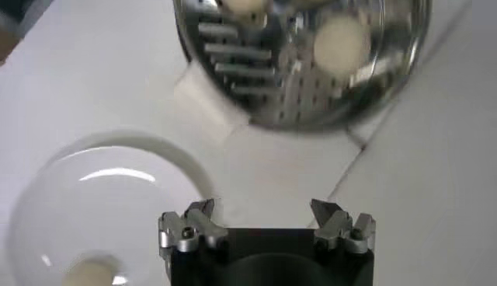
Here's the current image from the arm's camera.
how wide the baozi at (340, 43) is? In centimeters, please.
7.2
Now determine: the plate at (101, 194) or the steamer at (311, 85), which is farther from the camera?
plate
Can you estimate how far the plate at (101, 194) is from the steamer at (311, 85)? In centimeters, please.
38.9
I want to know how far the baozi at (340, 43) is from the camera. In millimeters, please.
313
